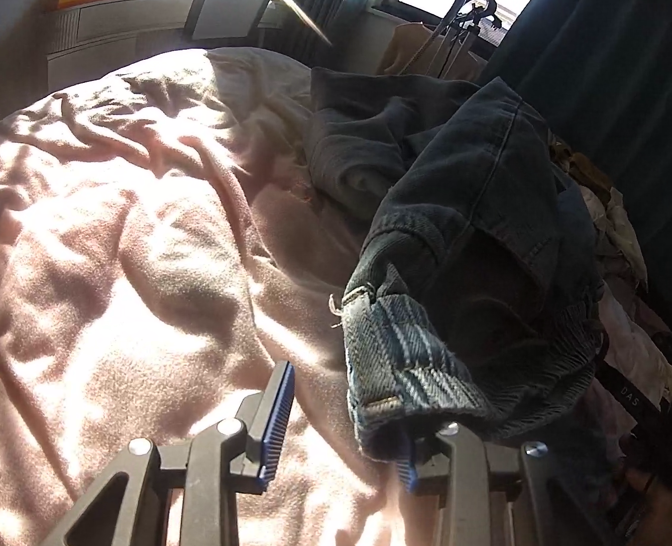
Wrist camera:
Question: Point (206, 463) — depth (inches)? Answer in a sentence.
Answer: In camera coordinates, point (206, 463) has a depth of 2.3 inches.

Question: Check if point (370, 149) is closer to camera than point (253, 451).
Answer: No.

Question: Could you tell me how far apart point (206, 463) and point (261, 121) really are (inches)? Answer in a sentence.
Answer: Point (206, 463) and point (261, 121) are 12.3 inches apart.

